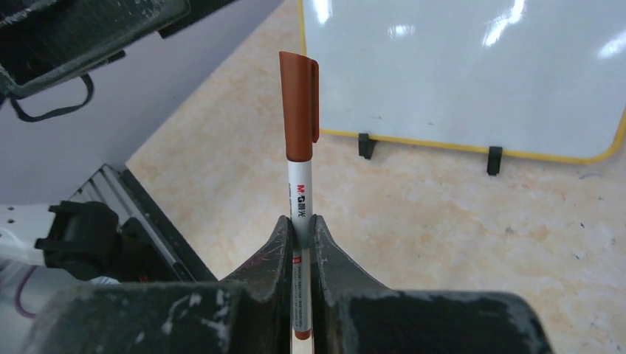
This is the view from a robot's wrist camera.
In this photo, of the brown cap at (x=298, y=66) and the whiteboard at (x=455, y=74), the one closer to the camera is the brown cap.
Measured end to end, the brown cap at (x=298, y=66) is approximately 4.0 cm.
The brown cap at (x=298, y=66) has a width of 1.4 cm.
